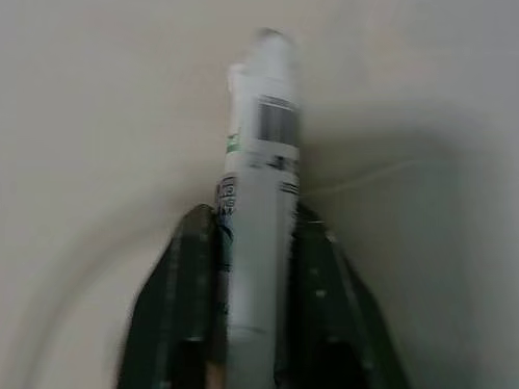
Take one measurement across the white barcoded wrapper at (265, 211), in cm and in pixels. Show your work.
Physical size ≈ 1.5 cm
Endpoints: (220, 210), (294, 212)
Size in pixels = √((294 - 220)² + (212 - 210)²) = 74 px
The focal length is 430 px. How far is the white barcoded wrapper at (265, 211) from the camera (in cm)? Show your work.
Depth = focal length × physical size / size in pixels = 430 × 1.5 / 74 = 8.7 cm
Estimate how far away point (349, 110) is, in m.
0.106
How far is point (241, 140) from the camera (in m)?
0.088
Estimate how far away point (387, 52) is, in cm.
10.8
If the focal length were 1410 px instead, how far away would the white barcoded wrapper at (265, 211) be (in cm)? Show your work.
Depth = focal length × physical size / size in pixels = 1410 × 1.5 / 74 = 28.6 cm
